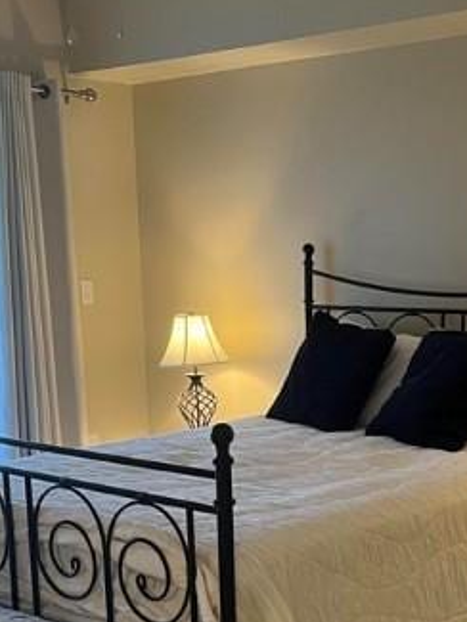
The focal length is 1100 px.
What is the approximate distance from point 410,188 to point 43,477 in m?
2.31

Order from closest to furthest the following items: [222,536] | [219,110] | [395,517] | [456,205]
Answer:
[222,536]
[395,517]
[456,205]
[219,110]

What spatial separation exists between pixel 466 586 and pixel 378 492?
413mm

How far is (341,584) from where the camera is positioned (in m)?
2.82

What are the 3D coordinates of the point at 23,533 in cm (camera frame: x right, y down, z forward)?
(-59, 63, 313)

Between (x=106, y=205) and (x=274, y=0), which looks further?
(x=106, y=205)

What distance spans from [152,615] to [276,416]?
1800mm

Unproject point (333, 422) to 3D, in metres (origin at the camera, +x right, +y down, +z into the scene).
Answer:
(0.38, 0.42, 4.22)

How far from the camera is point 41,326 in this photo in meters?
5.13

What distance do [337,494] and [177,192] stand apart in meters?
2.75

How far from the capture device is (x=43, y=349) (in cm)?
514

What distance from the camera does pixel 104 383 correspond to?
564 centimetres

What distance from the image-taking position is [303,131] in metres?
5.06

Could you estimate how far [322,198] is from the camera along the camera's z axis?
4988 mm

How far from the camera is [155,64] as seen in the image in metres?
5.19

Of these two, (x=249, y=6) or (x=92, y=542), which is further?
(x=249, y=6)

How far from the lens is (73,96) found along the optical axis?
545 centimetres

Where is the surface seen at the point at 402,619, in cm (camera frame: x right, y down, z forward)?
(47, 86, 299)

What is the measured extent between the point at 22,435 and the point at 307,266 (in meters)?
1.49

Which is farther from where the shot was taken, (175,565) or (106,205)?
(106,205)

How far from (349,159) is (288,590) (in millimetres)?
2598

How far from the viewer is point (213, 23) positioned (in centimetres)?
487

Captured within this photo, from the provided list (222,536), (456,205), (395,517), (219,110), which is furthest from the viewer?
(219,110)
